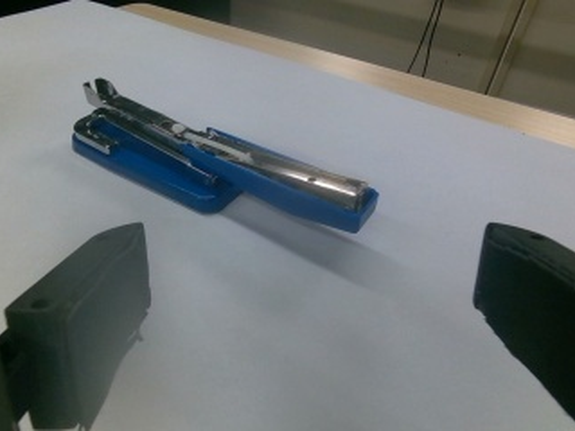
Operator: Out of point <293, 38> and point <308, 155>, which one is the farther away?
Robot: point <293, 38>
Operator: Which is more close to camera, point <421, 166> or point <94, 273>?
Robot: point <94, 273>
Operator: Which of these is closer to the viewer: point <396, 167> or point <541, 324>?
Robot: point <541, 324>
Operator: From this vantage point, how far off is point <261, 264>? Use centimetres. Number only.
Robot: 20.1
